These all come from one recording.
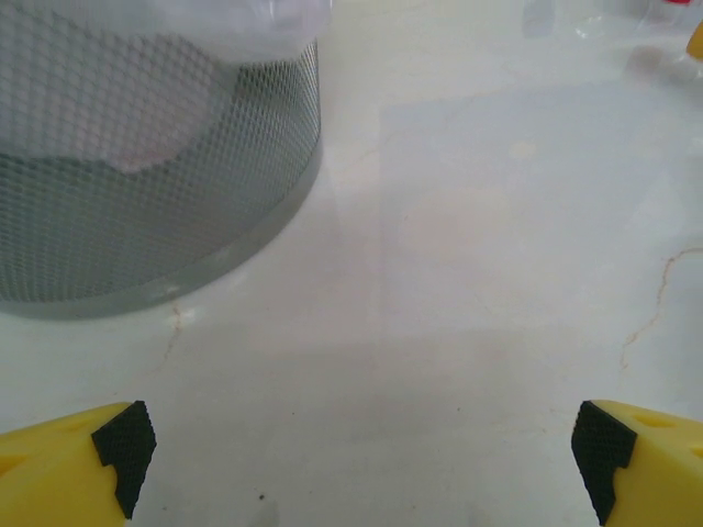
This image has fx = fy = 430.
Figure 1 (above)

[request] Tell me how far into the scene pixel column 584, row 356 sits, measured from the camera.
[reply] about 16.7 centimetres
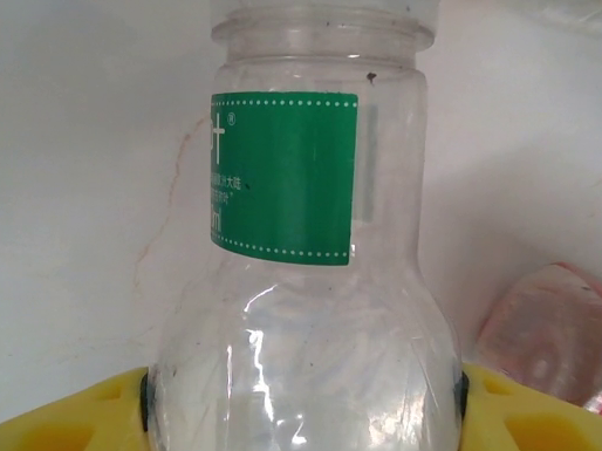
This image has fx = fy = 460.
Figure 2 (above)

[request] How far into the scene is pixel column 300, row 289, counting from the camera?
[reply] about 7.5 centimetres
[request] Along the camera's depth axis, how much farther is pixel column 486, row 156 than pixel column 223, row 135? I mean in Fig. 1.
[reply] about 9.4 centimetres
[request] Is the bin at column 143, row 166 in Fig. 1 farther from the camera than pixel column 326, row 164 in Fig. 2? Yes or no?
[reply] yes
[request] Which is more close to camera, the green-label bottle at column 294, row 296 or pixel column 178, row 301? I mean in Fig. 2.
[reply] the green-label bottle at column 294, row 296
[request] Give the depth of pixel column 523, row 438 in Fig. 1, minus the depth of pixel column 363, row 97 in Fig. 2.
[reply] 7.8 centimetres
